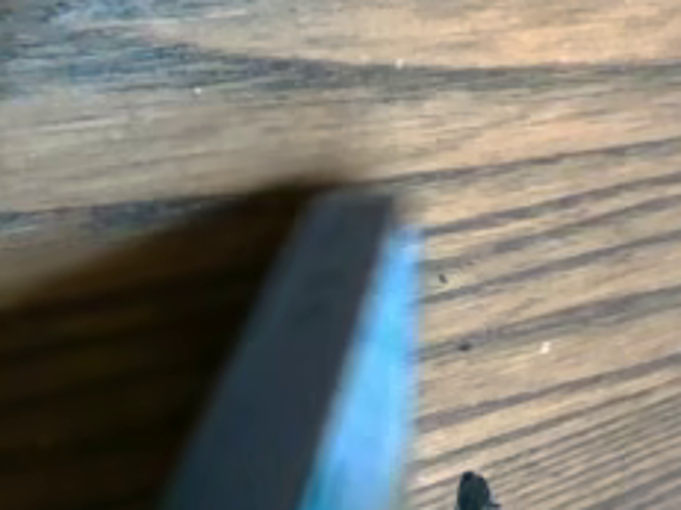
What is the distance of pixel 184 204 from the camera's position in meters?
0.084

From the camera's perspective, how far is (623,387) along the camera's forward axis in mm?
129

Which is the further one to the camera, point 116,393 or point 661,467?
point 661,467

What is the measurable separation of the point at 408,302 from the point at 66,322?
0.115 ft

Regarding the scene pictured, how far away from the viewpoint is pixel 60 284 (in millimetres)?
81

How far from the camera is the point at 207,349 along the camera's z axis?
92 millimetres

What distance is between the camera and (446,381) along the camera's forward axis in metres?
0.111

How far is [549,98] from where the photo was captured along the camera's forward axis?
0.330ft

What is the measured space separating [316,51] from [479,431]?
0.055 metres

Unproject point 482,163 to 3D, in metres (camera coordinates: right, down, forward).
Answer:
(0.015, -0.010, 0.100)

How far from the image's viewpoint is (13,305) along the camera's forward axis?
0.080 metres

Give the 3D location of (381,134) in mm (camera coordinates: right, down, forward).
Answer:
(4, -12, 92)

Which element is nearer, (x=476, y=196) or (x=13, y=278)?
(x=13, y=278)

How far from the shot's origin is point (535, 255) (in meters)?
0.110

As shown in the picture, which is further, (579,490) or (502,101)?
(579,490)

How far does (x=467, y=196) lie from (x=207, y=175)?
3.0cm
